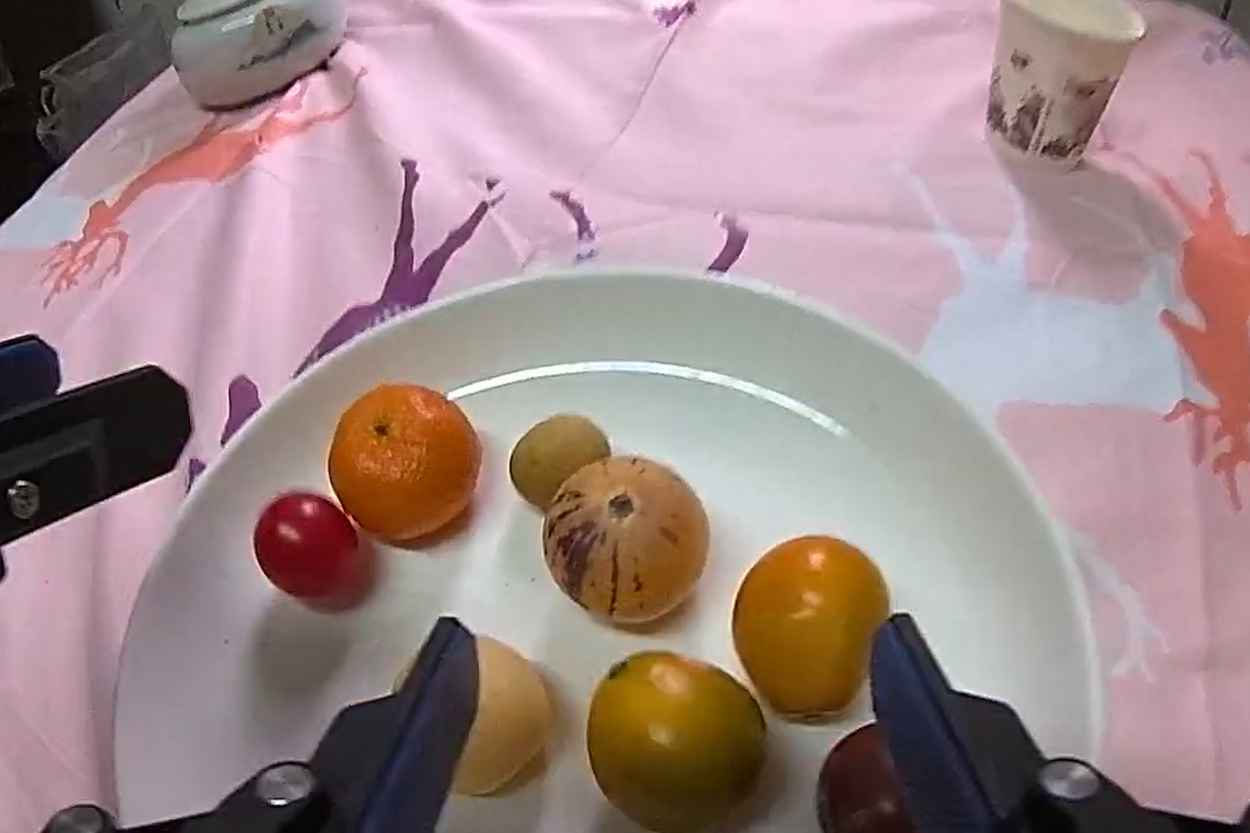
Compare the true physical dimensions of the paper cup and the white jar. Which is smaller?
paper cup

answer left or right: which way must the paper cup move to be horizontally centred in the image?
left

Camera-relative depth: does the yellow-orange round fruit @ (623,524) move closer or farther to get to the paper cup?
farther

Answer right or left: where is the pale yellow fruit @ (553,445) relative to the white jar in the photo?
right

